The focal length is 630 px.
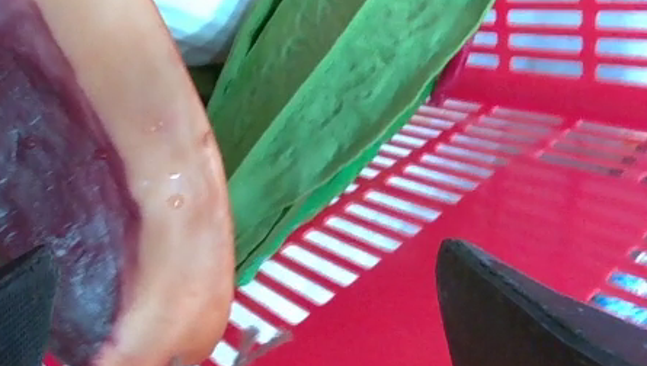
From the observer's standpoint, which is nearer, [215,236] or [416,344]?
[215,236]

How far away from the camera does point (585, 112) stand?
0.38 metres

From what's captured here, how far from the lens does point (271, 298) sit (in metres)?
0.26

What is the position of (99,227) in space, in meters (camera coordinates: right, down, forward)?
(-0.063, 0.012, 0.171)

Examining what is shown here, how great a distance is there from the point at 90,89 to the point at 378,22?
4.23 inches

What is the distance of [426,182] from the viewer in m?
0.33

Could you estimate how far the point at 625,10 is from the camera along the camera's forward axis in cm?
35.1

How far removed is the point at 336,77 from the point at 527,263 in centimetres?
11.4

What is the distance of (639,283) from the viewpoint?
0.824ft

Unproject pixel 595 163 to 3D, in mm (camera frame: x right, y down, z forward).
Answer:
(135, -10, 332)

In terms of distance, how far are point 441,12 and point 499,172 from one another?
0.427 feet

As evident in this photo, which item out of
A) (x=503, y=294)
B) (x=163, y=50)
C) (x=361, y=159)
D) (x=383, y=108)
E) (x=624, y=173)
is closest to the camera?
(x=503, y=294)

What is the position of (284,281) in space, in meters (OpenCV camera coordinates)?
(-0.018, 0.042, 0.272)

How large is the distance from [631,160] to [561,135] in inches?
1.61

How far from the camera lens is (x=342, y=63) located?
8.69 inches

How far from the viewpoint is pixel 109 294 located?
0.595 ft

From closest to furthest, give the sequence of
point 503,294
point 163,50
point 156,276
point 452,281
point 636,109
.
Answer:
point 503,294, point 452,281, point 163,50, point 156,276, point 636,109

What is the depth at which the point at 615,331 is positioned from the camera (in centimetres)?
9.7

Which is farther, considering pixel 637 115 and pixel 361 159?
pixel 637 115

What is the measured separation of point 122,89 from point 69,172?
26mm

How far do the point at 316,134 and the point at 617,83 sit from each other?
221mm

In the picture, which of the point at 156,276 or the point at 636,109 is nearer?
the point at 156,276

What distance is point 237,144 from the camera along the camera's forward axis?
0.719 ft
